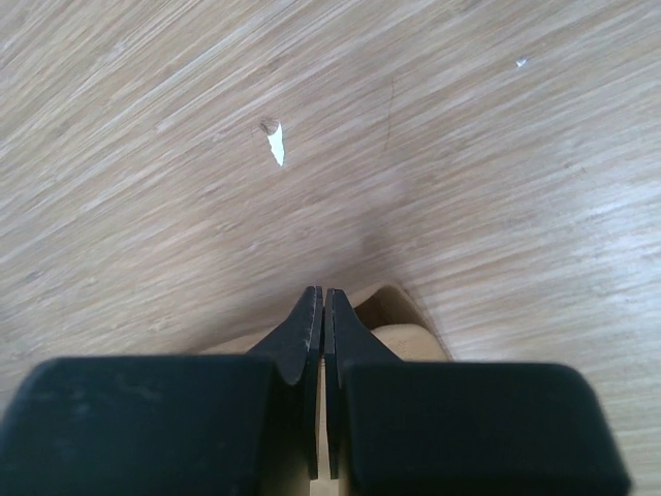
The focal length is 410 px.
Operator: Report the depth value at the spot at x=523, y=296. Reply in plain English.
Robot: Estimated at 182 mm.
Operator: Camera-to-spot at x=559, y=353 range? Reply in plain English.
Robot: 182 mm, roughly.
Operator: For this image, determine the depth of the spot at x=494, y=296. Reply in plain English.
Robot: 186 mm.
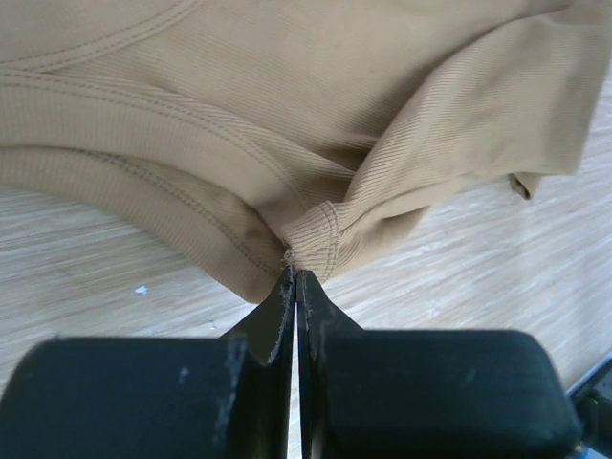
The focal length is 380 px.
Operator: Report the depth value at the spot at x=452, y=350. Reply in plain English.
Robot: Estimated at 33 mm.
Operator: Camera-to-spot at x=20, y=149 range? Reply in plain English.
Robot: 126 mm, roughly.
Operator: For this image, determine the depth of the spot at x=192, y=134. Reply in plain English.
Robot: 152 mm.
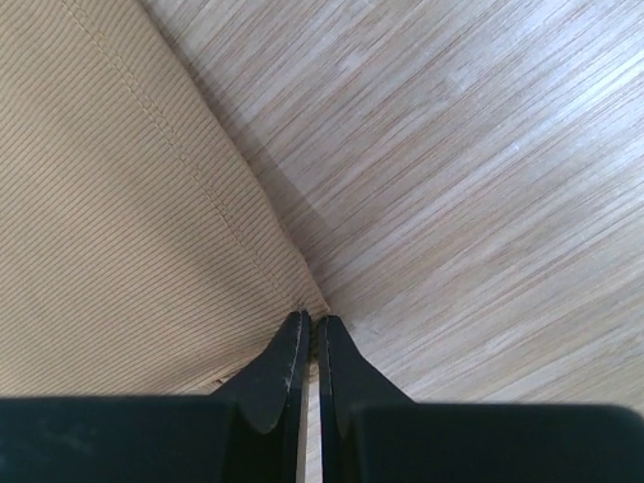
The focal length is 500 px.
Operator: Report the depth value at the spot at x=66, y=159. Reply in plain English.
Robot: Estimated at 146 mm.
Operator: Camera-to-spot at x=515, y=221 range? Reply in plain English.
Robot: 134 mm, roughly.
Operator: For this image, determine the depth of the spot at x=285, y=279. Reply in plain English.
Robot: 149 mm.
